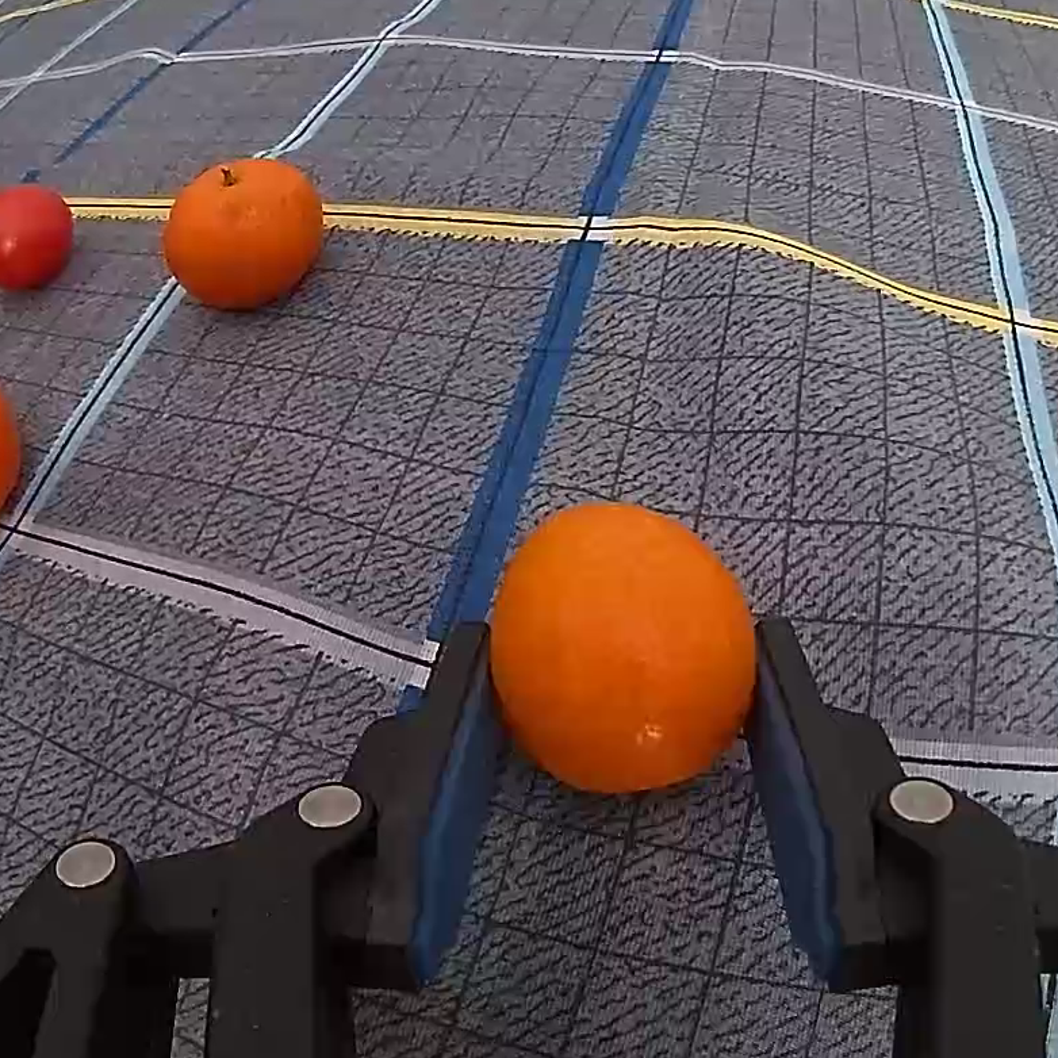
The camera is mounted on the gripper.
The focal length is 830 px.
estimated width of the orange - 0.034 m
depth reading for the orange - 0.097 m
